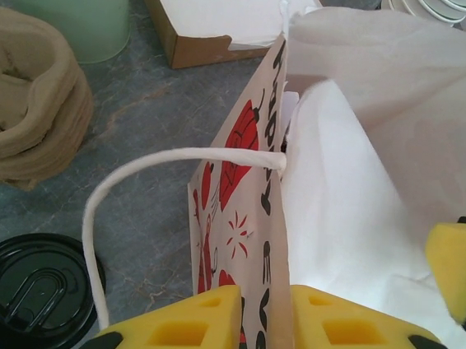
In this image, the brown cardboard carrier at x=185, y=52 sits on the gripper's left.
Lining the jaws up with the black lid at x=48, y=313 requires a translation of 16.2cm to the left and 12.3cm down.
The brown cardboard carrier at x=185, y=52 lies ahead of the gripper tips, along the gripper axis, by 30.6cm.
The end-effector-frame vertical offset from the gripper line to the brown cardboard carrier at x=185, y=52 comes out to 4.4cm up.
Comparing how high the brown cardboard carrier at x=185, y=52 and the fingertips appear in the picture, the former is higher.
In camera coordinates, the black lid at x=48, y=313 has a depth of 24.1cm.
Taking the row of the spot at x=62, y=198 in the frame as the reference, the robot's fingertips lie below it.
